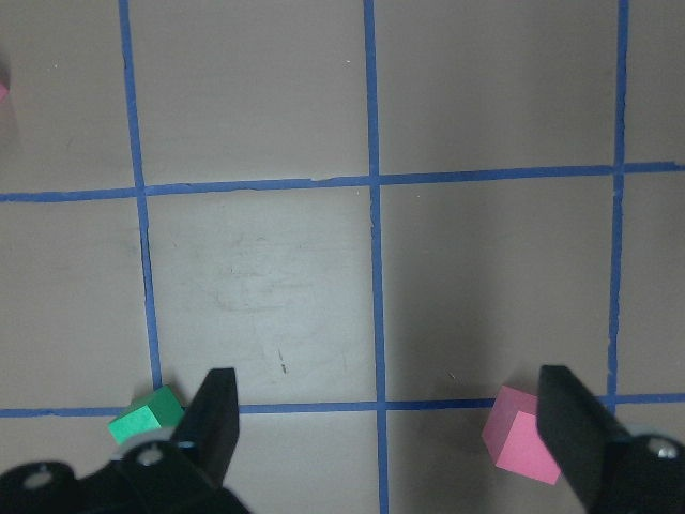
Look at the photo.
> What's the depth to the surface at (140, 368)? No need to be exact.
roughly 53 centimeters
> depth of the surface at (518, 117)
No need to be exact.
roughly 48 centimeters
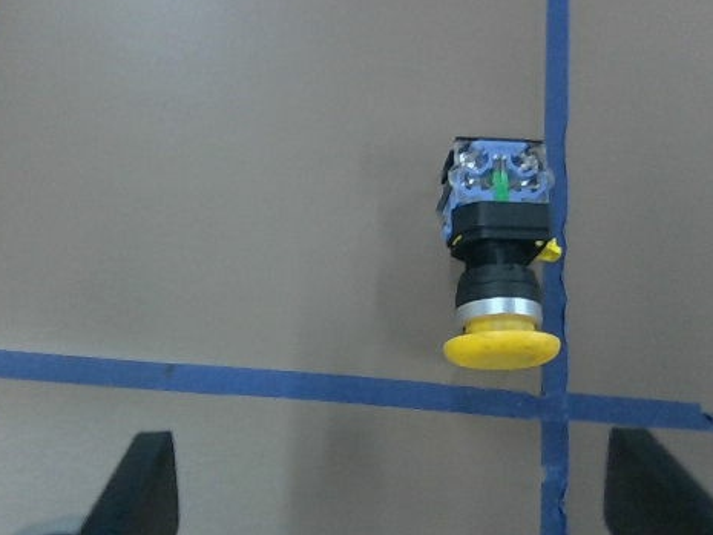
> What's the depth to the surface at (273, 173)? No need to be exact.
roughly 28 centimeters
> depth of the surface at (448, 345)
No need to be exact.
roughly 24 centimeters
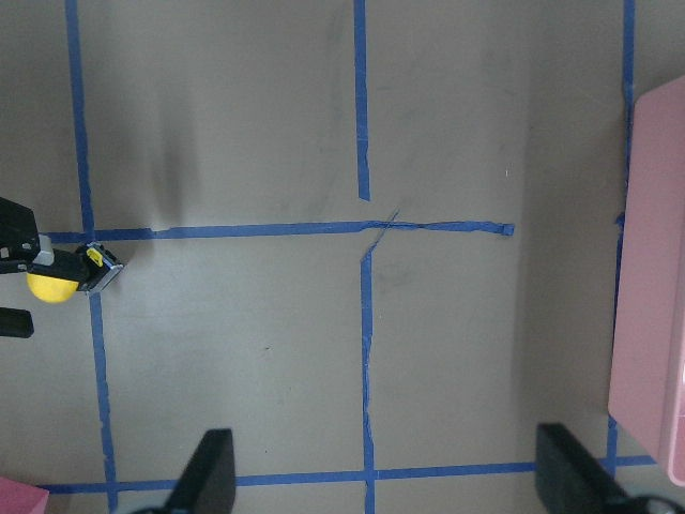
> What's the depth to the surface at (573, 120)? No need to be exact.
roughly 44 centimeters
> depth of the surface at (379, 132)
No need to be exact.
roughly 43 centimeters
